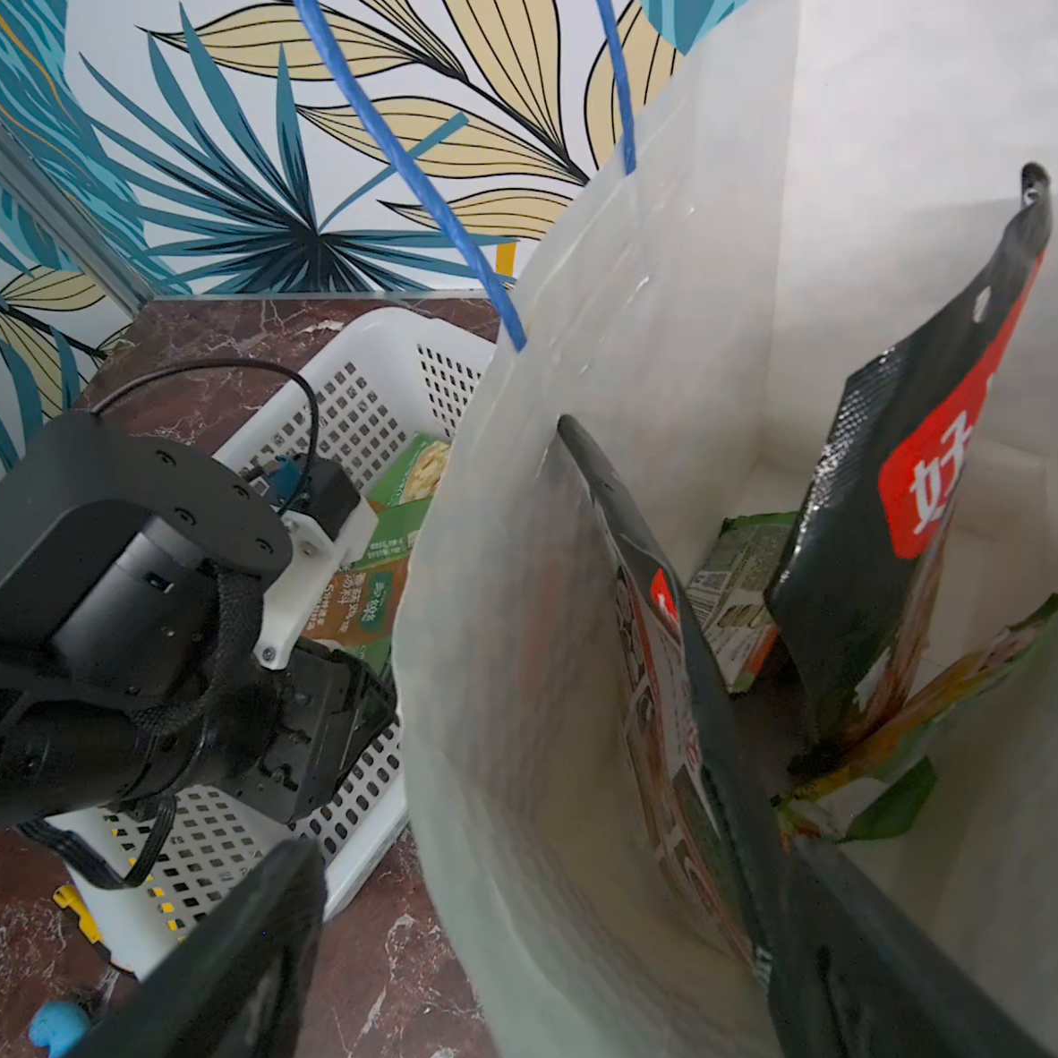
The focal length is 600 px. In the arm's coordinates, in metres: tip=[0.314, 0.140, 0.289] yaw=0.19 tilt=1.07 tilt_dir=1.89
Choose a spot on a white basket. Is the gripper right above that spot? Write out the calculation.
White basket: at (393, 378)
Where the gripper would land: (663, 936)
Error right in the picture ≈ -0.173 m
Error up in the picture ≈ 0.344 m
Picture right, in the arm's axes = (cos(yaw), sin(yaw)) = (cos(0.19), sin(0.19)) = (0.982, 0.189)
Picture up, in the arm's axes = (-sin(yaw), cos(yaw)) = (-0.189, 0.982)
Move = error right × picture right + error up × picture up = -0.173 × (0.982, 0.189) + 0.344 × (-0.189, 0.982) = (-0.235, 0.305) m
Goal = tip + move = (0.314, 0.140) + (-0.235, 0.305) = (0.079, 0.445) m
Distance to move = √((-0.235)² + 0.305²) = 0.385 m
Lined up (within 0.02 m)? 0.385 ≥ 0.02, so no
